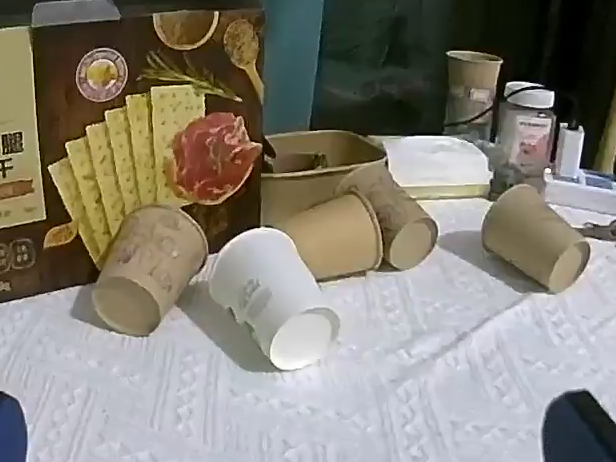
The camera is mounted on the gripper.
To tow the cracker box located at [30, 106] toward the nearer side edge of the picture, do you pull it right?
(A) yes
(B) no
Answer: B
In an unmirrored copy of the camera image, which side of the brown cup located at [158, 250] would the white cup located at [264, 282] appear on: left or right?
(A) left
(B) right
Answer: B
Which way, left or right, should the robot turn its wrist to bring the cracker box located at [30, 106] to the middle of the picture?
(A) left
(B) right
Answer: A
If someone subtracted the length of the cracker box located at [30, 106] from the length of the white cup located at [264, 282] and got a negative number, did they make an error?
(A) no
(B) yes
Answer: A
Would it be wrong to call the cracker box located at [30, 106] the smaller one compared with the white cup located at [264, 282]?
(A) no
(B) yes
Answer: B
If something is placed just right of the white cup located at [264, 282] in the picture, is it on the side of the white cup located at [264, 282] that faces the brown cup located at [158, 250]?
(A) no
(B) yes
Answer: A
